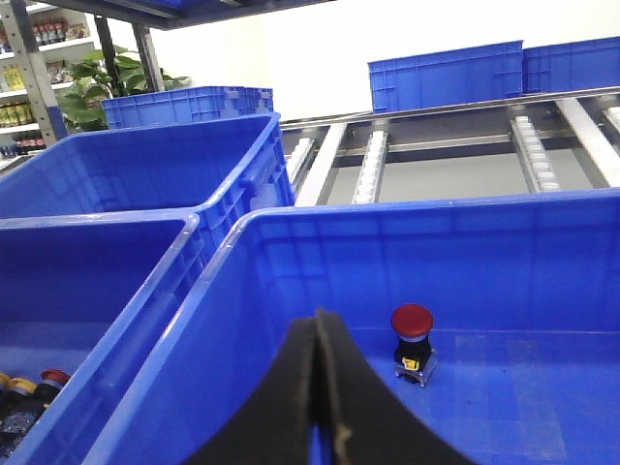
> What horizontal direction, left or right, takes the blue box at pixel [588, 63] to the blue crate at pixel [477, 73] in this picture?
left
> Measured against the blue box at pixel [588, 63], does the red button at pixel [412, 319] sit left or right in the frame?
left
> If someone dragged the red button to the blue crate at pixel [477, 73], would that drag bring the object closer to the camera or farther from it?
farther
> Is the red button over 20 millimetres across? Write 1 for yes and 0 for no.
1
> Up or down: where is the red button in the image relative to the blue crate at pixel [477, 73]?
down
